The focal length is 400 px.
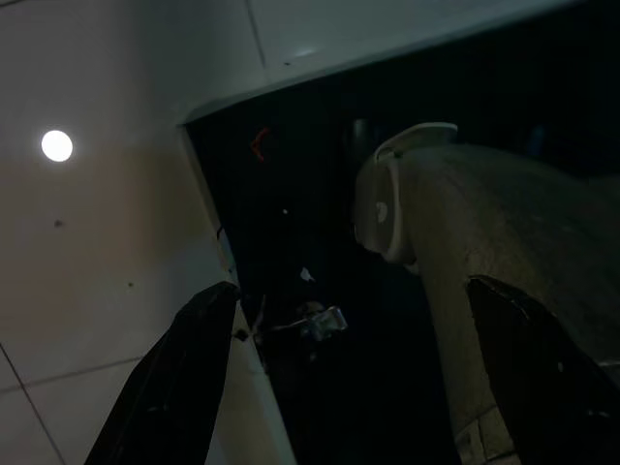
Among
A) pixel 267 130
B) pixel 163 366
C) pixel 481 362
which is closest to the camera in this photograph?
pixel 163 366

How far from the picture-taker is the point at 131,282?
640mm

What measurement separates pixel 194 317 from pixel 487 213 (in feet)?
0.353

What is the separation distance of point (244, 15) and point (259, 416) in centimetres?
65.6

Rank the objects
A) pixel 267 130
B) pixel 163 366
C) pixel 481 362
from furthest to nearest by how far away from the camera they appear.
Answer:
pixel 267 130 → pixel 481 362 → pixel 163 366

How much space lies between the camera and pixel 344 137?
0.577m

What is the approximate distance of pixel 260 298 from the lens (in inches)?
24.58

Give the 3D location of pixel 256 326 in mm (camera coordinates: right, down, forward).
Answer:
(-93, 155, 642)

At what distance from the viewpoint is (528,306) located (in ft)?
0.281

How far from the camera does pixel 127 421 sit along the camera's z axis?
0.210 feet

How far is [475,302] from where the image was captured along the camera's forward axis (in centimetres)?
10.5

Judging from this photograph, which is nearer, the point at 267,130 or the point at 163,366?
the point at 163,366

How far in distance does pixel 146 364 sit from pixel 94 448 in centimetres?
1.6

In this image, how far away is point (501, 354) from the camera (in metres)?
0.092

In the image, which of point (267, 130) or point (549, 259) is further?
point (267, 130)

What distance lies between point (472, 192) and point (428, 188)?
0.032m

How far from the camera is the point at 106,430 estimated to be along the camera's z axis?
64mm

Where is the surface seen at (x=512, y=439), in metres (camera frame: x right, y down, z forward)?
(0.044, 0.045, 0.086)

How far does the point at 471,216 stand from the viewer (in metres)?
0.146

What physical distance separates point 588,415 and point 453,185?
11.4 cm

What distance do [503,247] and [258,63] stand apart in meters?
0.508

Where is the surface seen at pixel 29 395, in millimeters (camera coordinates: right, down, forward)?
(-493, 285, 683)

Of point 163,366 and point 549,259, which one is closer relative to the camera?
point 163,366
